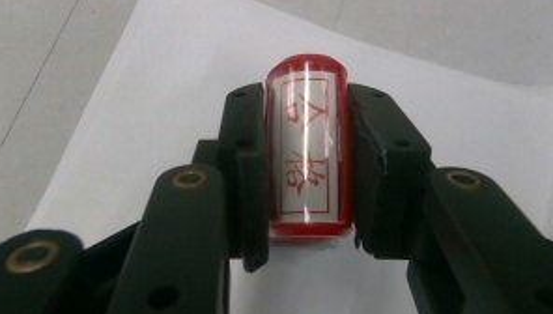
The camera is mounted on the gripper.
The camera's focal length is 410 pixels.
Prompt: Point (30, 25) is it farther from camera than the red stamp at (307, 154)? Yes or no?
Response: yes

